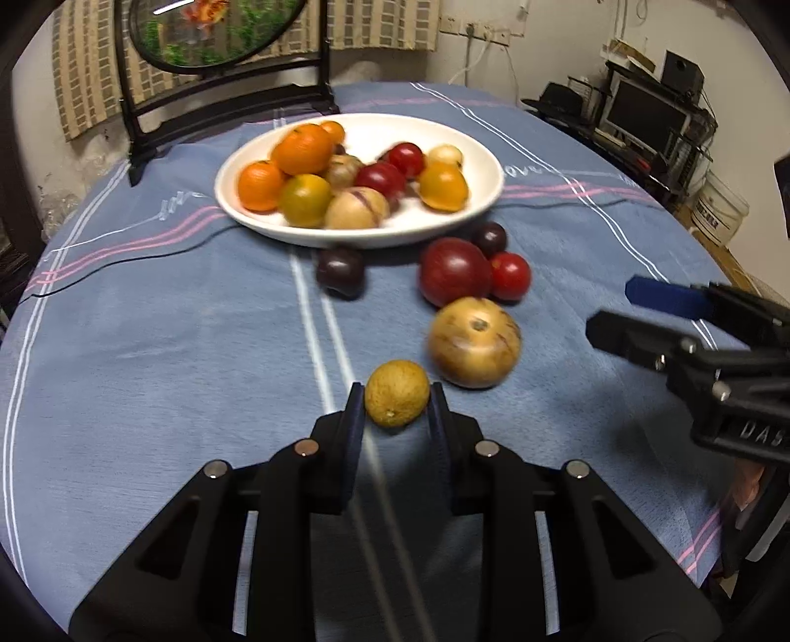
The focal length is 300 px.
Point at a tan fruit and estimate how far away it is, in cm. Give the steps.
Location: (473, 337)
Endpoints: (437, 313), (508, 373)
Size in the image = sqrt((508 - 437)**2 + (373 - 313)**2) = 93 px
True size ~ 4.4 cm
Distance = focal length * true size / size in the image = 300 * 4.4 / 93 = 14.2 cm
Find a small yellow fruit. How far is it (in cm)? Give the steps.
Location: (399, 388)
Endpoints: (397, 360), (397, 427)
Size in the image = 427 - 360 = 67 px
True size ~ 2.6 cm
Distance = focal length * true size / size in the image = 300 * 2.6 / 67 = 11.6 cm
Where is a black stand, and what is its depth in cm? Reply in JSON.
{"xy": [231, 105], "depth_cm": 35.8}
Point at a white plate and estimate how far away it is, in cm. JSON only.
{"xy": [371, 135], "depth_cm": 31.5}
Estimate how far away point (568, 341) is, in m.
0.166
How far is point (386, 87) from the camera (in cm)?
52.1
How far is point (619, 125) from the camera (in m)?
0.964
